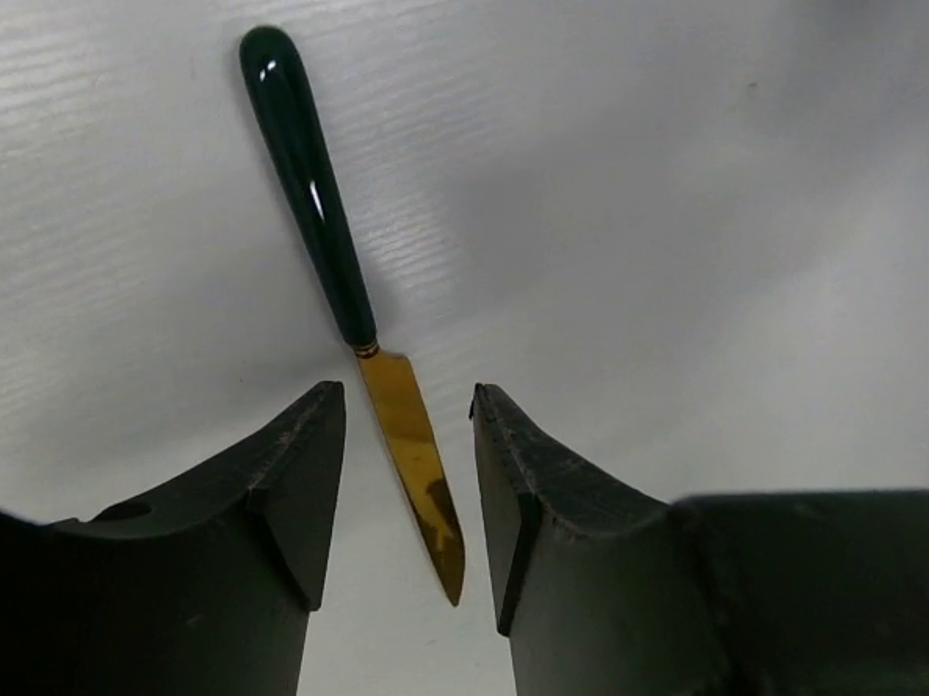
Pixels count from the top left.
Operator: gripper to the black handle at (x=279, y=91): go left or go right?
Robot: The black handle at (x=279, y=91)? left.
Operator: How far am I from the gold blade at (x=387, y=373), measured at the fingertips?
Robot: 34 mm.
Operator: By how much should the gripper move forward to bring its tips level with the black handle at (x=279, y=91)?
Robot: Roughly 48 mm.
